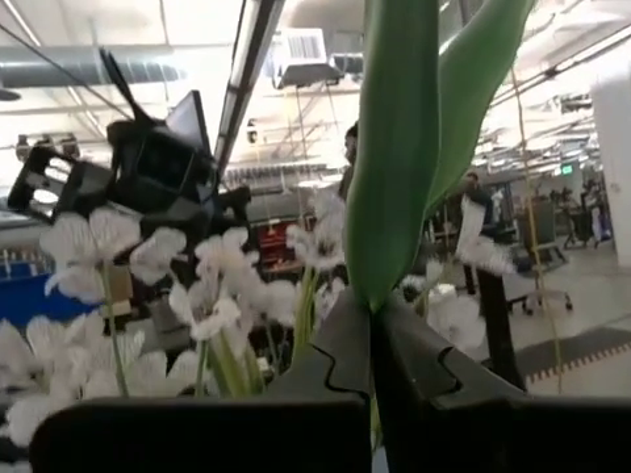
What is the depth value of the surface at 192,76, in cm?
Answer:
It's roughly 338.0 centimetres from the lens.
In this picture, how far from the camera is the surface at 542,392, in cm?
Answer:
Close to 249.5 centimetres.
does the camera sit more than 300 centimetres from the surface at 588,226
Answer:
yes
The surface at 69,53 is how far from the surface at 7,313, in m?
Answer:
It's about 2.183 metres.
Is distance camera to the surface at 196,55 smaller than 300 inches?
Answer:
yes
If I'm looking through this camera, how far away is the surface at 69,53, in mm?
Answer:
That's 3137 millimetres.
